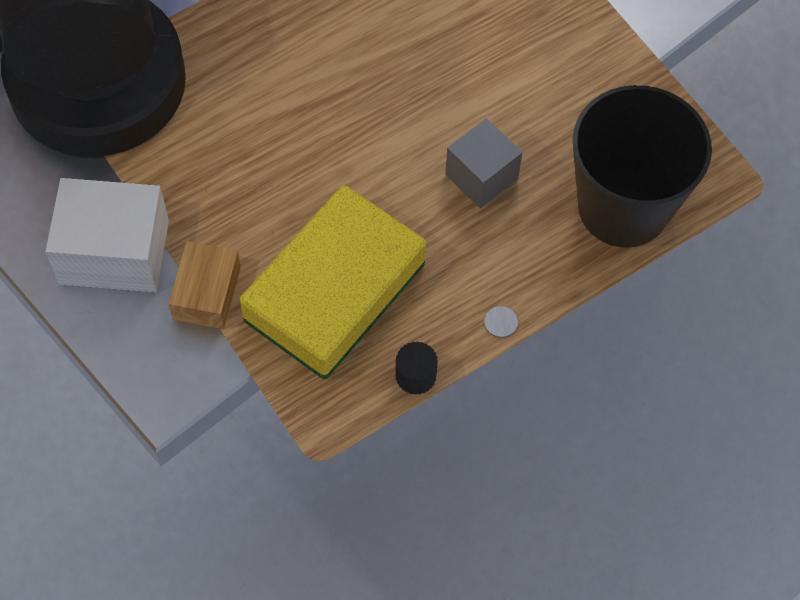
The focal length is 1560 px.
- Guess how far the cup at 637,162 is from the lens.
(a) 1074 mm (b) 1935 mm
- (a) 1074 mm
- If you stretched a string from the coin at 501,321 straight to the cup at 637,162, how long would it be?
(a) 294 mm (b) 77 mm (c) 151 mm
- (c) 151 mm
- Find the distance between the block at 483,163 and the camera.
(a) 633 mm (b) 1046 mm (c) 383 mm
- (b) 1046 mm
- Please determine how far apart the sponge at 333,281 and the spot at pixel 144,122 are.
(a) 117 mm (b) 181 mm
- (b) 181 mm
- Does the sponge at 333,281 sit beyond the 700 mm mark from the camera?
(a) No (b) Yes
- (b) Yes
